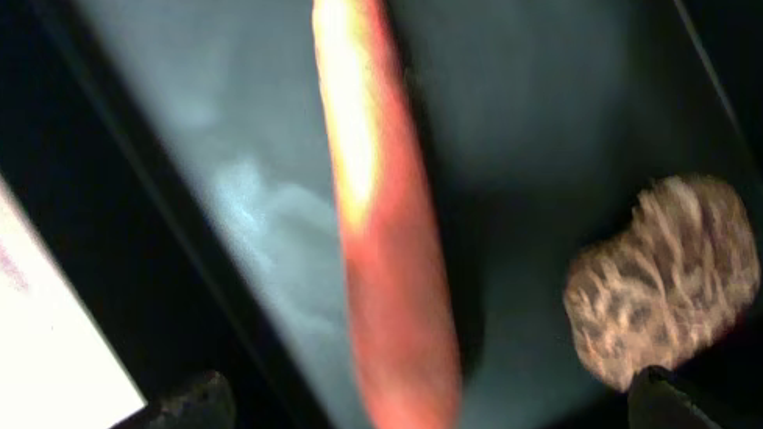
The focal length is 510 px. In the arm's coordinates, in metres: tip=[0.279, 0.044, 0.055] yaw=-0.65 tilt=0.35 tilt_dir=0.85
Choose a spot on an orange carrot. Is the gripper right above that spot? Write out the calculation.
Orange carrot: at (404, 347)
Where the gripper would land: (423, 319)
Gap right in the picture ≈ -0.005 m
Gap up in the picture ≈ -0.007 m
Picture right, in the arm's axes = (cos(yaw), sin(yaw)) = (cos(-0.65), sin(-0.65)) = (0.796, -0.605)
Picture up, in the arm's axes = (-sin(yaw), cos(yaw)) = (0.605, 0.796)
Move = gap right * picture right + gap up * picture up = -0.005 * (0.796, -0.605) + (-0.007) * (0.605, 0.796) = (-0.008, -0.003) m
Target = tip + move = (0.279, 0.044) + (-0.008, -0.003) = (0.271, 0.041) m
Distance to move = sqrt((-0.008)^2 + (-0.003)^2) = 0.009 m
Lined up (within 0.02 m)? 0.009 < 0.02, so yes
